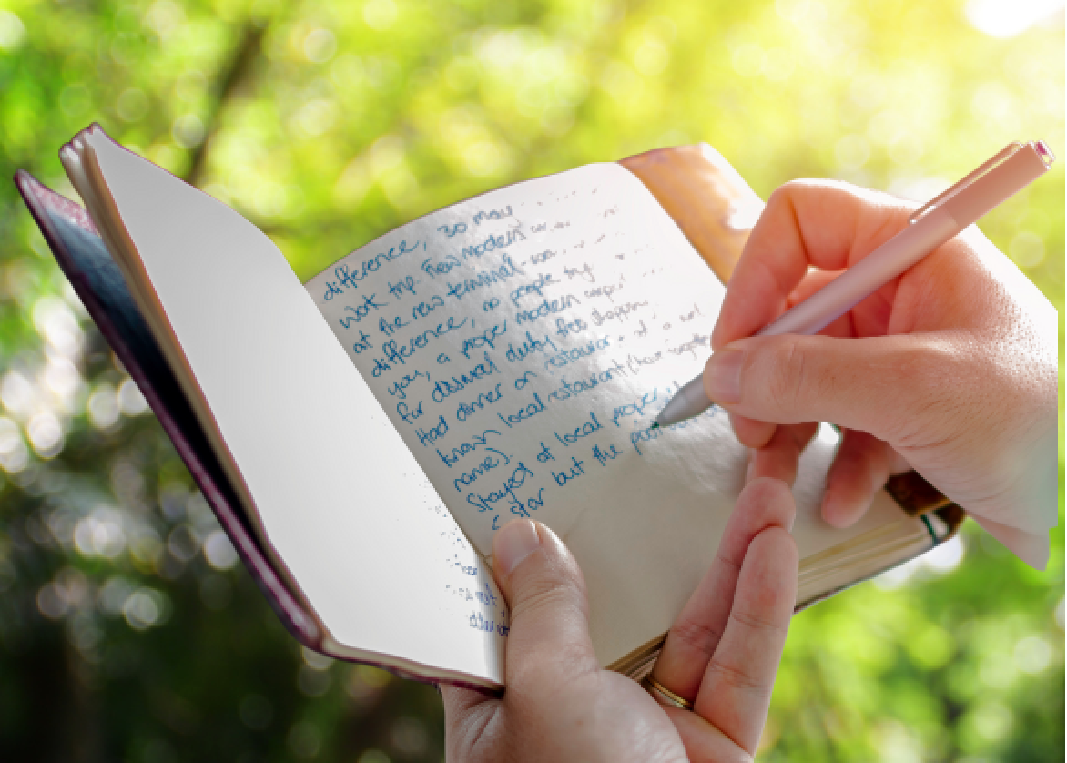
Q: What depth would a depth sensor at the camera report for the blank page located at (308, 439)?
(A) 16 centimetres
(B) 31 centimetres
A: (A) 16 centimetres
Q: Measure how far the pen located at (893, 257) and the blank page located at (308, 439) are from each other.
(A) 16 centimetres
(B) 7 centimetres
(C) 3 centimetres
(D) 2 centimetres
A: (A) 16 centimetres
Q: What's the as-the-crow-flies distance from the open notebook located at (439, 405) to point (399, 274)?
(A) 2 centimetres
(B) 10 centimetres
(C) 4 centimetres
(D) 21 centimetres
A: (C) 4 centimetres
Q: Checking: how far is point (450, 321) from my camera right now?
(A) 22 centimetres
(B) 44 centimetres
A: (A) 22 centimetres
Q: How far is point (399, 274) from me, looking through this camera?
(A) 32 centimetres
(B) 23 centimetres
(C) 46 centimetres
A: (B) 23 centimetres
